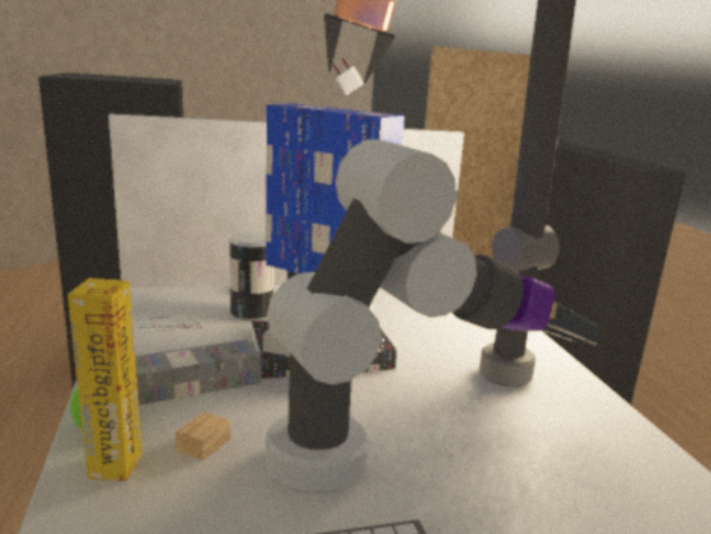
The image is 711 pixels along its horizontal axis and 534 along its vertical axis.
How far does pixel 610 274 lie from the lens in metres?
1.72

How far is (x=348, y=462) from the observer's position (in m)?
0.59

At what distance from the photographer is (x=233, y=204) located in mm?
1295

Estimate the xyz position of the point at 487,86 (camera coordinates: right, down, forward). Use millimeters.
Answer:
(441, -593, 2167)

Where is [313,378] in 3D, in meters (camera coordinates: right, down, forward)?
(-0.036, 0.100, 0.575)

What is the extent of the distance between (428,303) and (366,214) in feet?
0.34

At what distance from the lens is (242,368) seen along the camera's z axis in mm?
774

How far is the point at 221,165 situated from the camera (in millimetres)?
1268

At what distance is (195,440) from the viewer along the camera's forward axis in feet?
2.06

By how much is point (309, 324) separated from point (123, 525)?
0.23 metres

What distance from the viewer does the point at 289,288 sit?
1.946 feet

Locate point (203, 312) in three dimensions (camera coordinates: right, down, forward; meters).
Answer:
(-0.232, 0.071, 1.003)

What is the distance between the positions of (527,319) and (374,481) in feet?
0.73

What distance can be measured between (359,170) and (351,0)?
0.62m

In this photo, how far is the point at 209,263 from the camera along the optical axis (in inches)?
51.96

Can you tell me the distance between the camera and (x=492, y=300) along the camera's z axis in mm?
632
